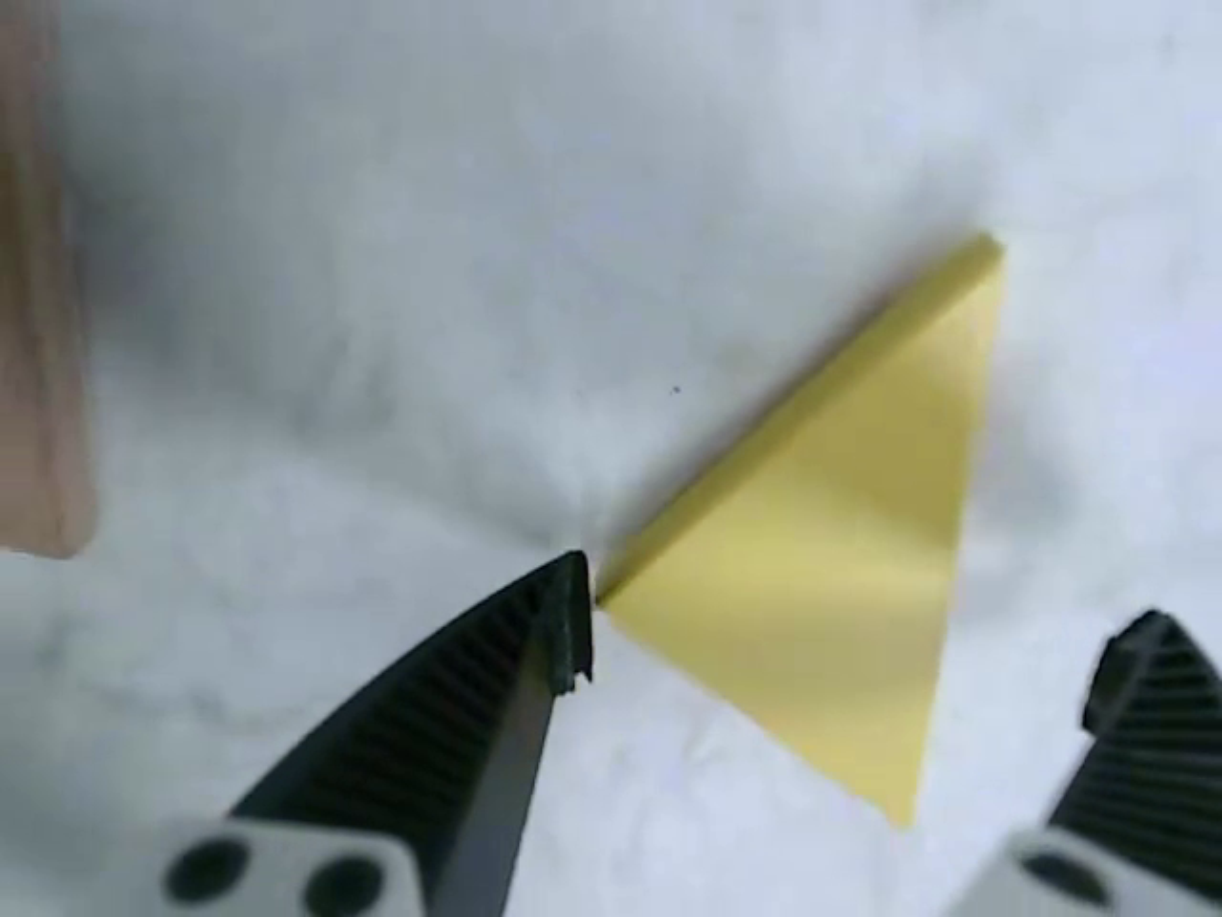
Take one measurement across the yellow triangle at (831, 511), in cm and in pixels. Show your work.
Actual size ≈ 3.8 cm
Edges: (686, 486), (961, 534)
Size in pixels = sqrt((961 - 686)^2 + (534 - 486)^2) = 279 px
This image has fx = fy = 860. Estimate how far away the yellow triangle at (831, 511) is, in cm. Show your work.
Depth = focal length * actual size / size in pixels = 860 * 3.8 / 279 = 11.7 cm
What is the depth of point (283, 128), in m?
0.094
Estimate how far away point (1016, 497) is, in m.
0.116
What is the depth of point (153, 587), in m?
0.131
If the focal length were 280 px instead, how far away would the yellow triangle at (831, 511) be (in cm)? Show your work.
Depth = focal length * actual size / size in pixels = 280 * 3.8 / 279 = 3.8 cm
